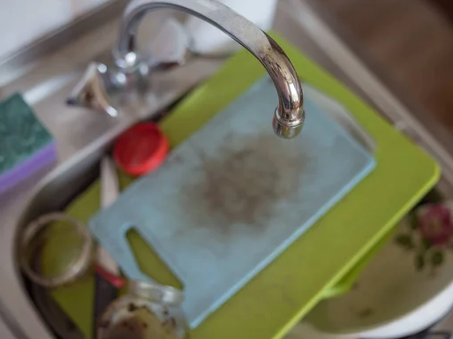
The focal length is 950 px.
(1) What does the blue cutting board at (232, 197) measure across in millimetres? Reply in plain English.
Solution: Just about 148 millimetres.
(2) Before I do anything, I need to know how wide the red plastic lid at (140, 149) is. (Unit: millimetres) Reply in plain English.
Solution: It measures about 57 millimetres.
